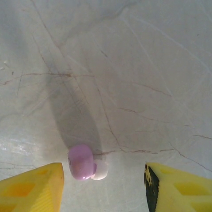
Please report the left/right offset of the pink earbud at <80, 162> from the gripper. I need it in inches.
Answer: left by 0.5
